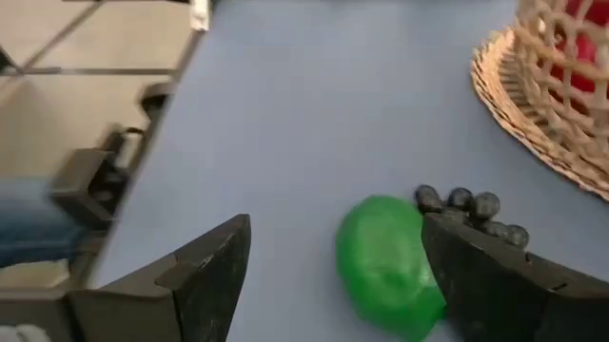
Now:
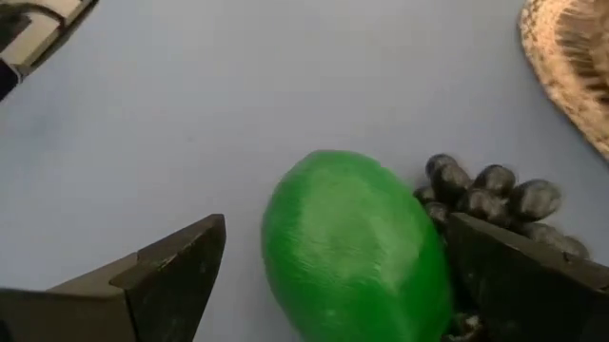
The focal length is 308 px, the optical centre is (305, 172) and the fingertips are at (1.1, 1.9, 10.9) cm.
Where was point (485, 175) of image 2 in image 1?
[452, 196]
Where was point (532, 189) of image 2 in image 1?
[481, 200]
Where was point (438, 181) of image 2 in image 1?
[422, 203]
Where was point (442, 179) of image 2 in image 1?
[423, 202]
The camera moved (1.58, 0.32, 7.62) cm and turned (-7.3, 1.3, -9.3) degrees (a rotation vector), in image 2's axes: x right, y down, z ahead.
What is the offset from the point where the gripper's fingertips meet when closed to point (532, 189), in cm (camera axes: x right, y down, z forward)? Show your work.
In image 1: (481, 200)
Lens distortion: small
With the camera's turn undone = (481, 200) rotated by (7.3, -1.3, 9.3) degrees = (467, 188)
Shift in x = 467 - 532 = -65 px
Pixels from centre = 467 - 305 = 162 px
Depth = (focal length * move right - pixels from centre * move ahead) / shift = (308 * 1.58 - 162 * 7.62) / (-65) = (486.64 - 1234.44) / (-65) = -747.8 / (-65) = 11.5 cm
Right of the camera = (x - centre x) * depth / focal length = (532 - 305) * 11.5 / 308 = 8.5 cm
Down from the camera = (y - centre y) * depth / focal length = (189 - 172) * 11.5 / 308 = 0.6 cm
Offset = (right, down, depth) - fingertips = (8.5, 0.6, 11.5) - (1.1, 1.9, 10.9) = (7.4, -1.3, 0.6) cm
Between the fingers? no
